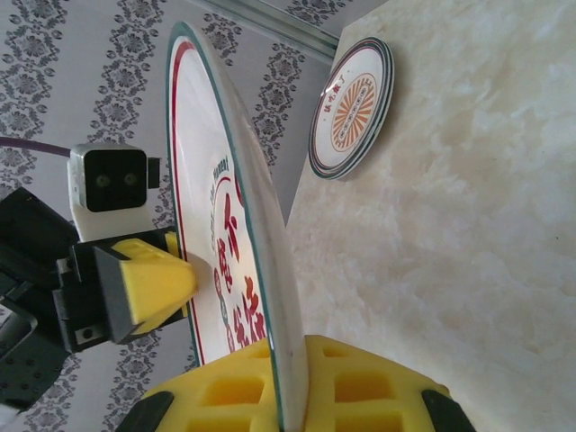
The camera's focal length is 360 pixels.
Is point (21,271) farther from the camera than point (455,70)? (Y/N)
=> N
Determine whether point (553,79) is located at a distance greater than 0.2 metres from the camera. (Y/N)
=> Y
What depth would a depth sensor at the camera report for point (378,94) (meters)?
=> 0.441 metres
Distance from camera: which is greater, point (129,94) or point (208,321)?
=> point (129,94)
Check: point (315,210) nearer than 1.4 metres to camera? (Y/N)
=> Y
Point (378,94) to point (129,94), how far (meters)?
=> 0.426 metres
